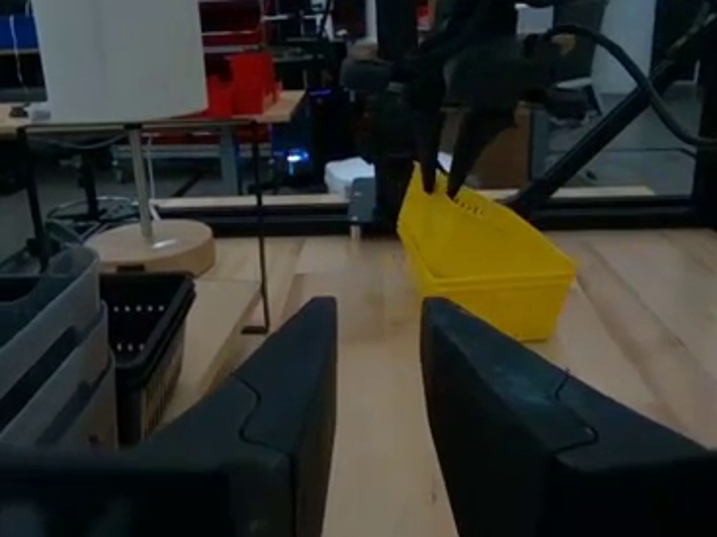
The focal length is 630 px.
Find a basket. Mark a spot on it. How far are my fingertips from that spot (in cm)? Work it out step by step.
Where the fingertips would meet: at (390, 331), depth ≈ 11.0 cm
Basket: at (463, 262), depth ≈ 57.0 cm
Forward = object depth - fingertip depth = 57.0 - 11.0 = 46.0 cm
Right of the fingertips ≈ 10.9 cm
Down from the fingertips ≈ 1.9 cm
Distance = √(forward² + right² + down²) = √(46.0² + 10.9² + 1.9²) = 47.3 cm
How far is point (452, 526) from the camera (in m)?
0.336
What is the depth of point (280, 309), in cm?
59.1
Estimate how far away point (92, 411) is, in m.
0.242
